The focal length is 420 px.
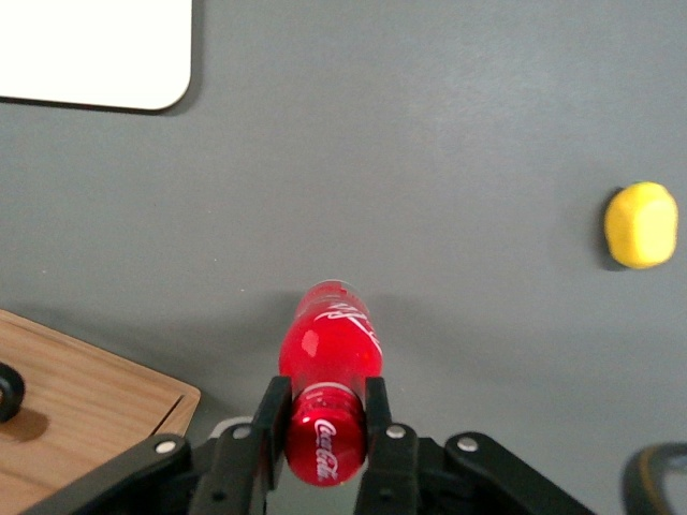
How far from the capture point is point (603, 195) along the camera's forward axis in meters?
0.404

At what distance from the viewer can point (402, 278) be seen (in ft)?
1.331

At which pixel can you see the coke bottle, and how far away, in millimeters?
[326, 370], 162 millimeters

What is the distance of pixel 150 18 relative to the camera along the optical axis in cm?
35.3

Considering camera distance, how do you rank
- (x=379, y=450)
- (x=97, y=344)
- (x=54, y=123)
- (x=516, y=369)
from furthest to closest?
(x=516, y=369), (x=97, y=344), (x=54, y=123), (x=379, y=450)

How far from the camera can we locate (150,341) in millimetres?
402

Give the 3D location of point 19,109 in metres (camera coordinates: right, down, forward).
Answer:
(-0.291, -0.131, 0.363)

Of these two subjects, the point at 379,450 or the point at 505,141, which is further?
the point at 505,141

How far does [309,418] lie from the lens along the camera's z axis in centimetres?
12.8

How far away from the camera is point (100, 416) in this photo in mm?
312

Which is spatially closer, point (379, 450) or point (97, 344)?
point (379, 450)

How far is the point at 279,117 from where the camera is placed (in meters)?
0.376

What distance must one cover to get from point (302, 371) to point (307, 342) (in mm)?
18

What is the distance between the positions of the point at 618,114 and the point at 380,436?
42.2 centimetres

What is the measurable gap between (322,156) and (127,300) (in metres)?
0.232

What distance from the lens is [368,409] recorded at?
0.122m

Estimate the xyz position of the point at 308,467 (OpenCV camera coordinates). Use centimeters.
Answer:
(-1.3, 6.6, 12.9)

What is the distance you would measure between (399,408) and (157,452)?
1.177ft
